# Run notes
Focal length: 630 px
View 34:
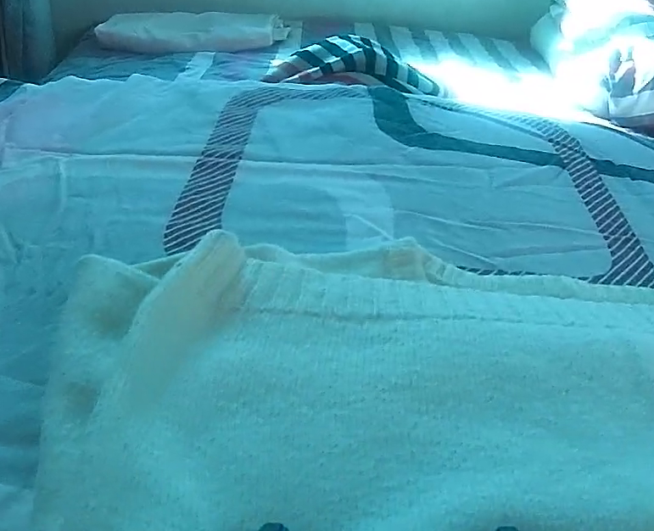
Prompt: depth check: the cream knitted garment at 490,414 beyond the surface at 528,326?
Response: no

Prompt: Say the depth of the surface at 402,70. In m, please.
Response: 0.920

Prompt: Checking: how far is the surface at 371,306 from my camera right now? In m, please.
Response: 0.246

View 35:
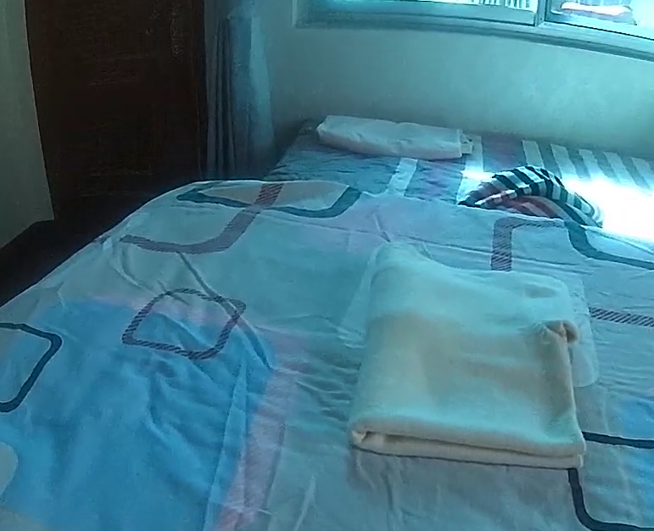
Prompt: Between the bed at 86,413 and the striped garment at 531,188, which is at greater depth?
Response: striped garment

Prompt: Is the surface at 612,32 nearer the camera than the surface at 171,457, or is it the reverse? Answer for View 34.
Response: surface at 171,457

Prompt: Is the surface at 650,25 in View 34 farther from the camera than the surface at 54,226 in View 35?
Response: no

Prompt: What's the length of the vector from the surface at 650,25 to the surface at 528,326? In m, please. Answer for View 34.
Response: 1.392

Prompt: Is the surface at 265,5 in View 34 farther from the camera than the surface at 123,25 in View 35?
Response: no

